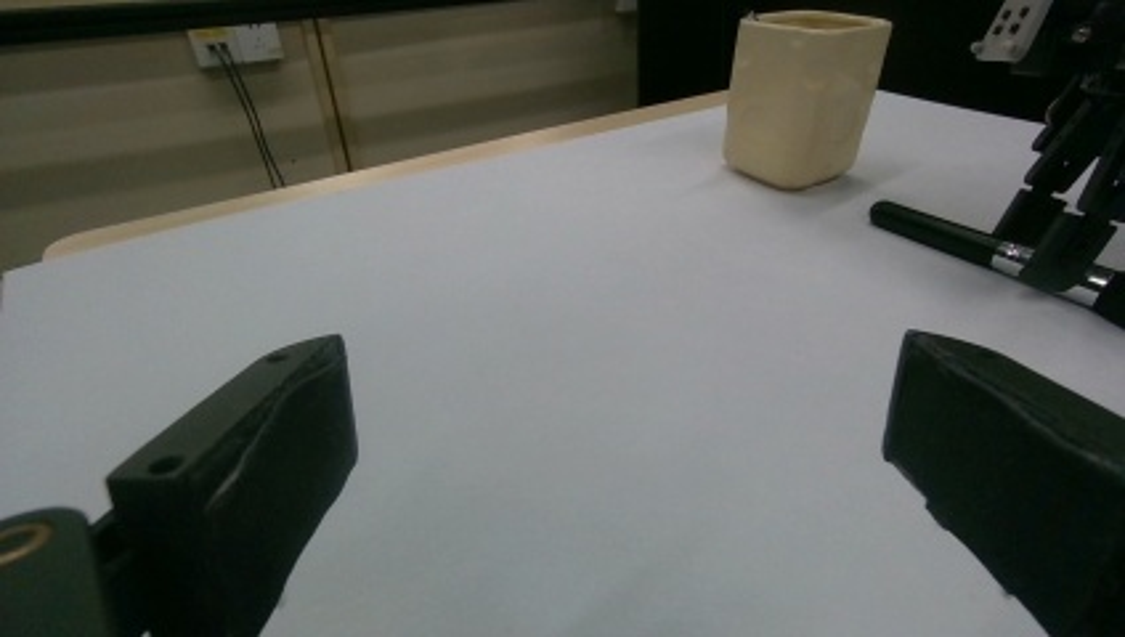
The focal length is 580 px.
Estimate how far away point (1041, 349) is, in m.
0.27
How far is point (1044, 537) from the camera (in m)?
0.07
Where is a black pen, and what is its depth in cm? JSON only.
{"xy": [953, 240], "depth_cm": 33.5}
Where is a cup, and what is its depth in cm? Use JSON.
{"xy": [810, 54], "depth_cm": 36.4}
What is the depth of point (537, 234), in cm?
37.0
